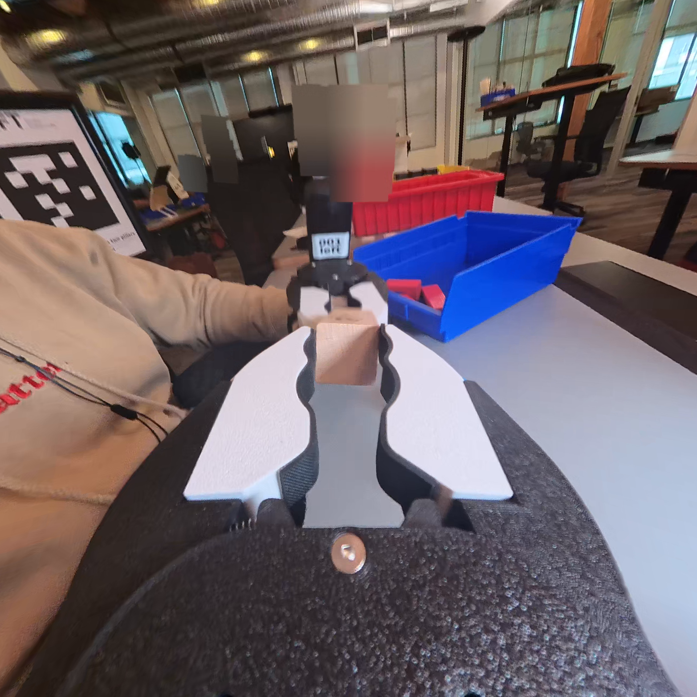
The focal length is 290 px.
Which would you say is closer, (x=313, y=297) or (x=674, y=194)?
(x=313, y=297)

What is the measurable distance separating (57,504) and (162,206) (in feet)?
12.959

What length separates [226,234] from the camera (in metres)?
1.157

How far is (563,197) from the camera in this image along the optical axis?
11.877ft

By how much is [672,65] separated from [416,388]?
7.320m

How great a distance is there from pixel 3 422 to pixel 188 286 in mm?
268

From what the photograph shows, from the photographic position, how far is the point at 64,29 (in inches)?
141.54

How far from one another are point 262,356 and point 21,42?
21.292ft

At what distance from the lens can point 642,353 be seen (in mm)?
332

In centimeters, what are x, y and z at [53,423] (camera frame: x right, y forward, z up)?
(-24.9, 24.7, -6.3)

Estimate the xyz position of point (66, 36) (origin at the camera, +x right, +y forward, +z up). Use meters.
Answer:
(-3.502, 3.633, 3.877)

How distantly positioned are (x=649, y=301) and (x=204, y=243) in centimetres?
499.6

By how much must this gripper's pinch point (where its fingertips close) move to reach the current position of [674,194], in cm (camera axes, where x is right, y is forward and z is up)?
(193.8, 159.3, 90.5)

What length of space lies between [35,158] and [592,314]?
3.079ft

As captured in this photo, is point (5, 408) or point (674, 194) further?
point (674, 194)

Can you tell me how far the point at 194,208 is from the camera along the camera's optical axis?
144.66 inches

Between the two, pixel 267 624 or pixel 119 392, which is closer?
pixel 267 624

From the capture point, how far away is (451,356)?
0.379 m

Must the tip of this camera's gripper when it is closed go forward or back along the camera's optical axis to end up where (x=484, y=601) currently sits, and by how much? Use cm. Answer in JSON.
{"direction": "back", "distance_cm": 10.0}

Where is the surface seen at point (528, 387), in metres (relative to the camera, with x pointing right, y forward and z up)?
(0.193, 0.315, -0.042)

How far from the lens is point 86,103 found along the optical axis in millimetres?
4610

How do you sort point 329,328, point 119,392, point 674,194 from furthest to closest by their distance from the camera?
point 674,194 → point 119,392 → point 329,328

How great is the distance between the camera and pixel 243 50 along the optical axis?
457.0cm

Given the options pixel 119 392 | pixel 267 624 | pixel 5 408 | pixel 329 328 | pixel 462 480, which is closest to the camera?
pixel 267 624

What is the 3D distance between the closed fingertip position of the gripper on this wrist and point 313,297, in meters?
0.133

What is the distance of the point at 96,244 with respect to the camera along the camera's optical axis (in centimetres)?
37.1

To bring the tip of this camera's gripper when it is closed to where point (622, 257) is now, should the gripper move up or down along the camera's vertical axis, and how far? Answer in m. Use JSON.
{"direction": "up", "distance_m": 0.159}
